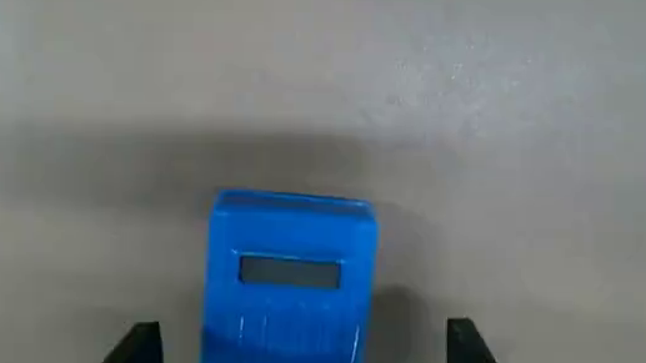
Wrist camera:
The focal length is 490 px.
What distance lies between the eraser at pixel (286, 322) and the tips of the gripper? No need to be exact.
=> 1 cm.
